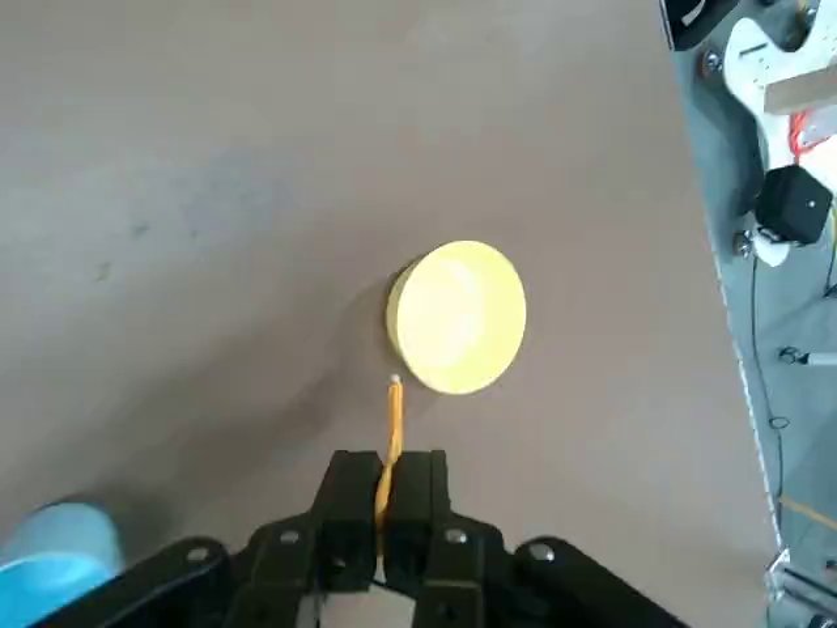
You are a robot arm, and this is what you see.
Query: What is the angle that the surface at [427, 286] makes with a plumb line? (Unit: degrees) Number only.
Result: 86
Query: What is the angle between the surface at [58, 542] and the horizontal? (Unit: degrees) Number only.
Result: 82
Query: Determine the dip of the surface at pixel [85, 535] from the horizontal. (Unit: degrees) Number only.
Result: 83
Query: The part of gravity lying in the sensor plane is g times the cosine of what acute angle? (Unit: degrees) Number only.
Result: 61
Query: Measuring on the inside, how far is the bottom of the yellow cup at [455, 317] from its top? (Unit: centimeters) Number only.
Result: 4.3
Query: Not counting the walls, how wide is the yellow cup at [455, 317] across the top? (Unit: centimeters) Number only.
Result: 11.1
